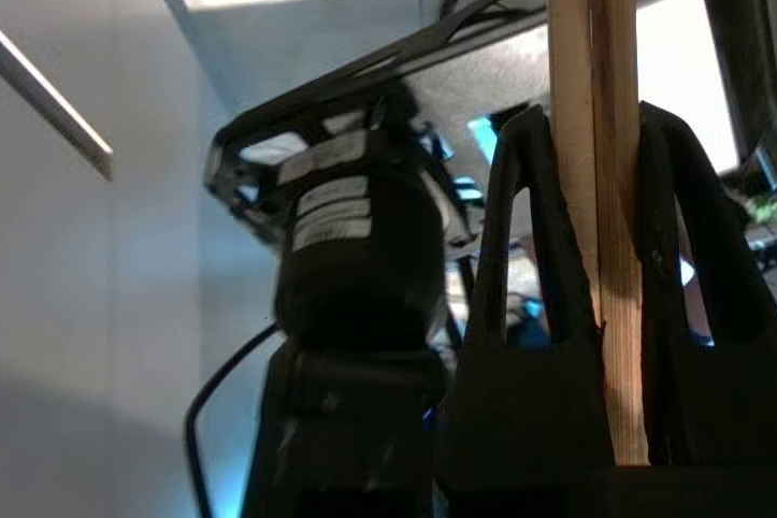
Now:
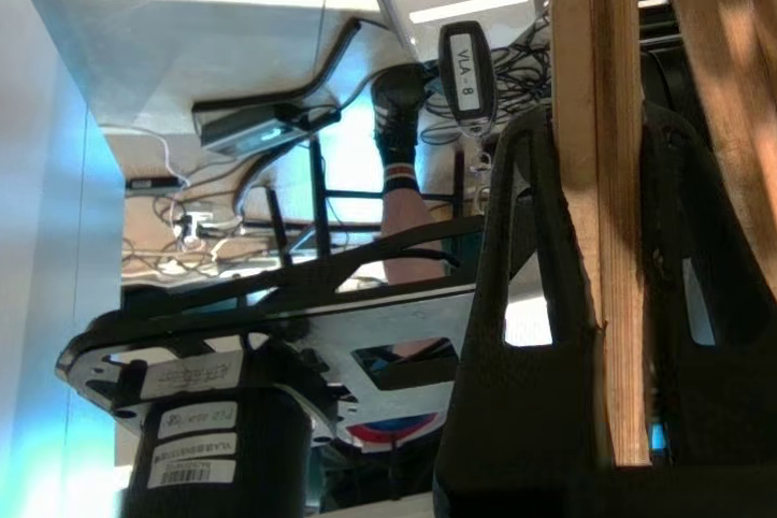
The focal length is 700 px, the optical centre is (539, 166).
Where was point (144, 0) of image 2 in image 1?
[263, 5]
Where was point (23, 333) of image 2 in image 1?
[194, 301]
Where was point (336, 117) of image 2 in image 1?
hidden
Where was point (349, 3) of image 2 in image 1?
out of view
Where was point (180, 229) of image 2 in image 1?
hidden
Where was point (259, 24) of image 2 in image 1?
[365, 13]
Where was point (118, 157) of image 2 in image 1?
hidden
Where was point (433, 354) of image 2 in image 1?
hidden
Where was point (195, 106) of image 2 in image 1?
hidden
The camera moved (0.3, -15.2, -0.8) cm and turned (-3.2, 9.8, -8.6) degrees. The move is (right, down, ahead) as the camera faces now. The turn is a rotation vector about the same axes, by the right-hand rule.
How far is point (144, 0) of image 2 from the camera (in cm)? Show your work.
In image 1: (263, 5)
Lens distortion: small
Without the rotation = (263, 5) rotated by (3.2, -9.8, 8.6) degrees = (142, -106)
Disparity in y = -106 - 0 = -106 px
Pixels from centre = -106 - 166 = -272 px
Depth = (focal length × move down - pixels from centre × move ahead) / disparity = (700 × (-15.2) - (-272) × (-0.8)) / (-106) = (-10640 - 217.6) / (-106) = -10857.6 / (-106) = 102.4 cm
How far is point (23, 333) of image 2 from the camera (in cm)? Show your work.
In image 1: (194, 301)
Lens distortion: small
Without the rotation = (194, 301) rotated by (3.2, -9.8, 8.6) degrees = (18, 206)
Disparity in y = 206 - 333 = -127 px
Pixels from centre = 206 - 166 = 40 px
Depth = (focal length × move down - pixels from centre × move ahead) / disparity = (700 × (-15.2) - 40 × (-0.8)) / (-127) = (-10640 - (-32)) / (-127) = -10608 / (-127) = 83.5 cm
